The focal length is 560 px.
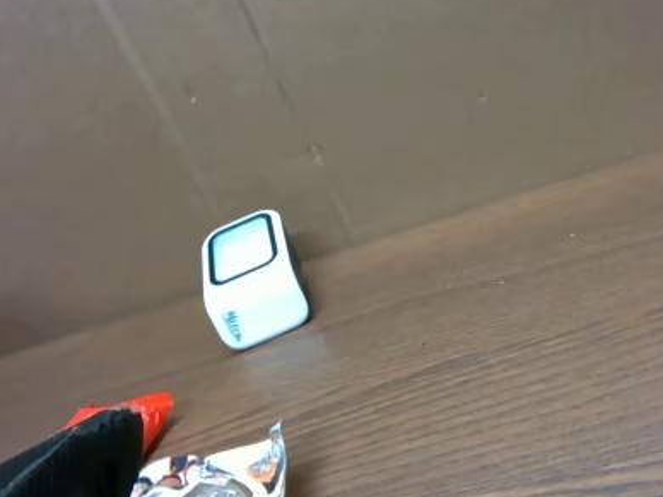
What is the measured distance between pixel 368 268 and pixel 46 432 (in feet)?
1.16

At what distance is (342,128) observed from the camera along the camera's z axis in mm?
605

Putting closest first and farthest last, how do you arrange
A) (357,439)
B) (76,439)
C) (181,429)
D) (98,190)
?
(76,439) → (357,439) → (181,429) → (98,190)

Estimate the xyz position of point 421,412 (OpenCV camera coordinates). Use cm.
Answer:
(6.1, 11.0, 37.0)

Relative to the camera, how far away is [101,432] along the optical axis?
91 mm

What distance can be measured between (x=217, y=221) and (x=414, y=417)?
1.334 feet

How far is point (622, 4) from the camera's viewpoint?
1.597 ft

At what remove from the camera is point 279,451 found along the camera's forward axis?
34.5 centimetres

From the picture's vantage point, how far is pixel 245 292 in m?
0.53

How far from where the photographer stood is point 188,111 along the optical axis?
63.4 cm

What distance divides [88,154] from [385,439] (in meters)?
0.51

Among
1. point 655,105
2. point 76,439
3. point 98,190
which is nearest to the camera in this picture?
point 76,439

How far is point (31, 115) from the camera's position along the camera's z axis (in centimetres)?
67.9

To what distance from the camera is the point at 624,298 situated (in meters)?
0.37

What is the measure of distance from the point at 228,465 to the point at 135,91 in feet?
1.47

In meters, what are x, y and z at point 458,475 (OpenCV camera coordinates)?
(0.073, 0.130, 0.310)

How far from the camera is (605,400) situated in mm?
306

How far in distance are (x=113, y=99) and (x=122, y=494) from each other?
0.62 metres

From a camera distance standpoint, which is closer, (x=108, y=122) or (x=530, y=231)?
(x=530, y=231)

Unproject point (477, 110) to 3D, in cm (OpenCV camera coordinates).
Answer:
(15.4, -14.5, 56.4)

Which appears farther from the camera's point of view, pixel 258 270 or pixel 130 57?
pixel 130 57

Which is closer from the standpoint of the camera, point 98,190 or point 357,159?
point 357,159

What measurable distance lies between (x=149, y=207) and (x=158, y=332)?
0.15 metres
